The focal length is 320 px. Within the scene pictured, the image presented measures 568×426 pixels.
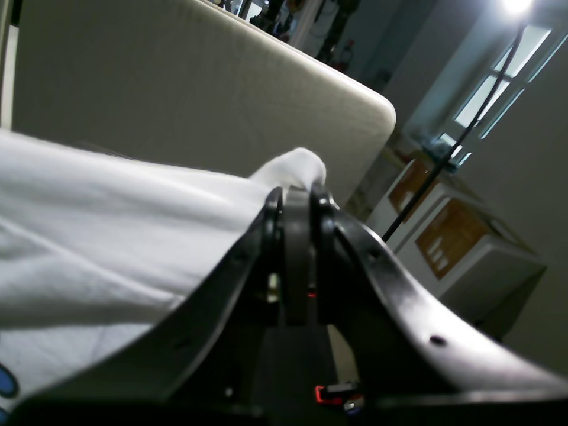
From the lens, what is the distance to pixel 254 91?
0.644 meters

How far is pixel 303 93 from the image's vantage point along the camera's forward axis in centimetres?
65.3

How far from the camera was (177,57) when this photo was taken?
0.607m

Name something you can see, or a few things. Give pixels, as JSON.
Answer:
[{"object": "t-shirt", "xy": [73, 236]}]

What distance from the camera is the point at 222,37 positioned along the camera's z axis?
0.600 m

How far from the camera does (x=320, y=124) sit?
0.684 meters

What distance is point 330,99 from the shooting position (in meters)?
0.664

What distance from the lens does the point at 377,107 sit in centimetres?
68.1

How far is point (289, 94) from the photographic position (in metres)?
0.652

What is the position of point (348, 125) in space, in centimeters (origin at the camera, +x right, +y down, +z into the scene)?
(13.9, -18.9, 69.0)

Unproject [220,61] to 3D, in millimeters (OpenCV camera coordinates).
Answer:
(-116, -283, 616)
